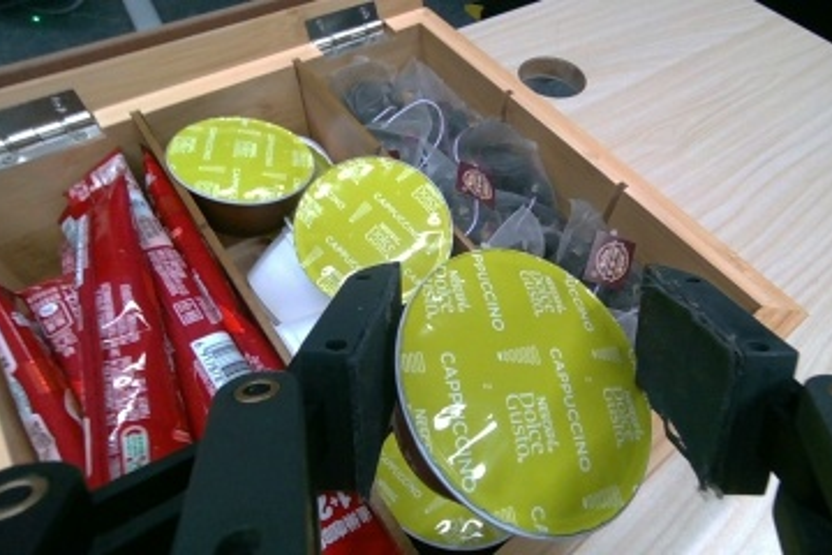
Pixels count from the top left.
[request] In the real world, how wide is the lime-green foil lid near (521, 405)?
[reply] 5.3 cm
